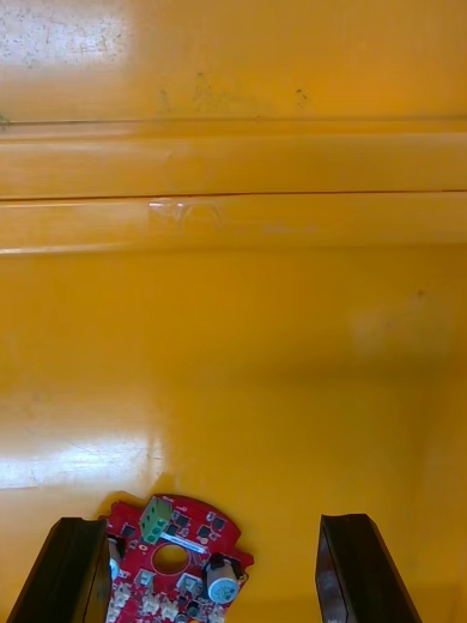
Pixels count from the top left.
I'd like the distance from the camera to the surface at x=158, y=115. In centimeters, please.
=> 17.8 centimeters
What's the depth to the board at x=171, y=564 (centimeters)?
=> 25.5 centimeters
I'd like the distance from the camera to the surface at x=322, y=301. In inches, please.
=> 8.3 inches
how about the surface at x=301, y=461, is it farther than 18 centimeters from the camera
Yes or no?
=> yes
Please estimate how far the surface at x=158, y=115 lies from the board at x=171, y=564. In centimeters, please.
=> 22.7 centimeters
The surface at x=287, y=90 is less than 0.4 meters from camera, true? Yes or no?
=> yes
